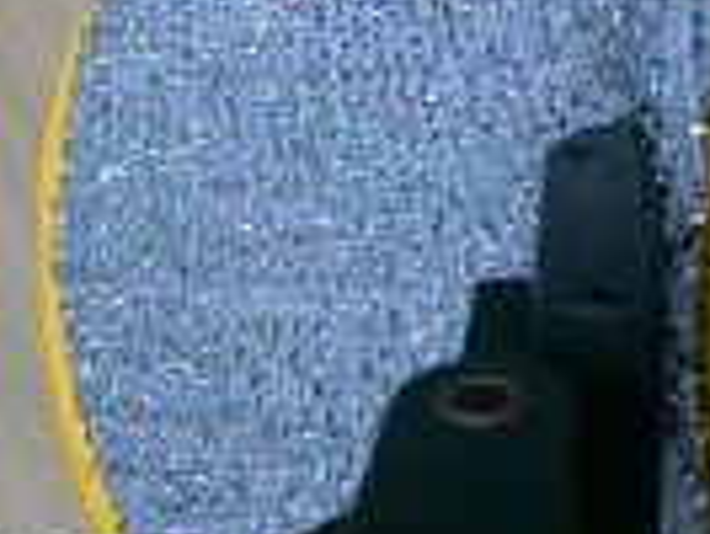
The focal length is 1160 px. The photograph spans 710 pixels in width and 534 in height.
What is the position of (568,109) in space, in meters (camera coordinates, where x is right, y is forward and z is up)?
(0.020, 0.105, 0.014)

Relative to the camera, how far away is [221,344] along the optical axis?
0.13 m

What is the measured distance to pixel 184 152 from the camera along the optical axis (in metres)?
0.14

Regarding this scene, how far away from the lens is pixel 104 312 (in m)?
0.15

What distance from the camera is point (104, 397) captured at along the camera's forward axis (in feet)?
0.47

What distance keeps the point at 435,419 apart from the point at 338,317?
5.1 cm

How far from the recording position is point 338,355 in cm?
12.1

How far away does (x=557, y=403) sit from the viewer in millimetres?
71

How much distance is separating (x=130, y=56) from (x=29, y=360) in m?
0.06

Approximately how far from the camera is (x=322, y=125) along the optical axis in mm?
125

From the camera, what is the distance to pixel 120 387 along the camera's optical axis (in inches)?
5.62

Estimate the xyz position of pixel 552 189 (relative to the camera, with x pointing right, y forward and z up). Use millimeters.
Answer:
(15, 90, 6)

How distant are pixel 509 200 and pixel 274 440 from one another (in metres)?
0.04

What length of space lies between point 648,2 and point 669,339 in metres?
0.03

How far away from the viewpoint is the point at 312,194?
0.12 m

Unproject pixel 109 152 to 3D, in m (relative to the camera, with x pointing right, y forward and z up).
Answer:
(-0.028, 0.148, 0.014)
